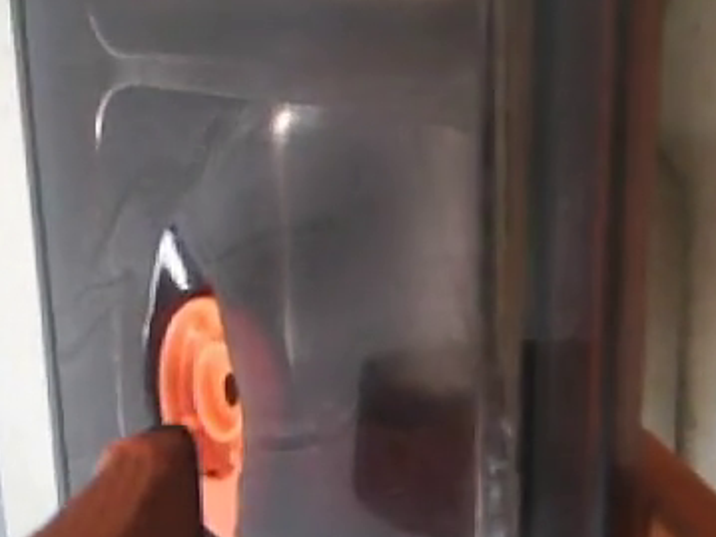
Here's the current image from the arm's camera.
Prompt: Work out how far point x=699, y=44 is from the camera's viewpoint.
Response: 160 mm

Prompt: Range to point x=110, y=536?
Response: 90 mm

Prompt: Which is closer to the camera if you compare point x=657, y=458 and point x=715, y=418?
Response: point x=657, y=458

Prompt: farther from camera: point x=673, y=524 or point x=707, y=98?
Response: point x=707, y=98

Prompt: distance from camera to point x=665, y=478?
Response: 100 mm

